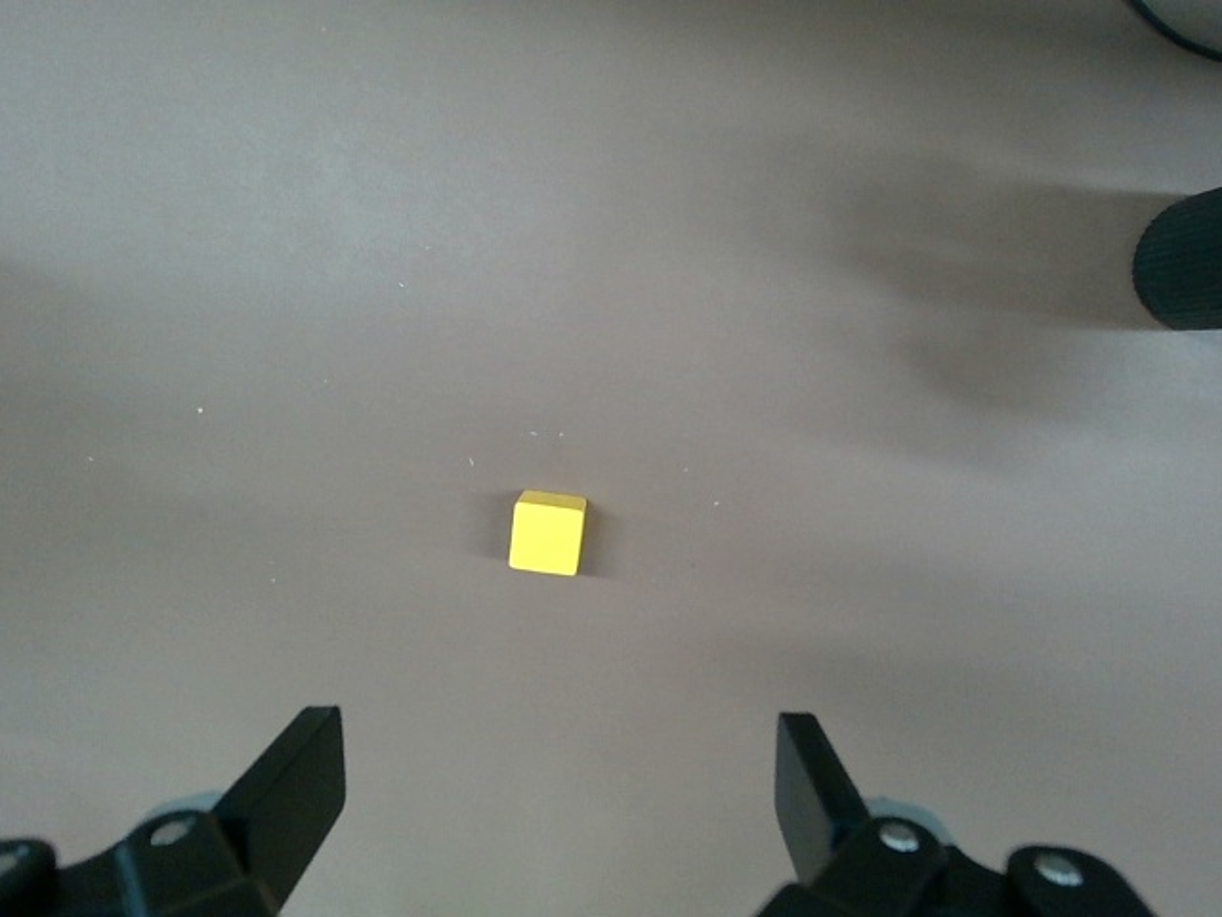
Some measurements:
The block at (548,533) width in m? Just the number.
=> 0.054
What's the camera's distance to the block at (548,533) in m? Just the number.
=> 0.536
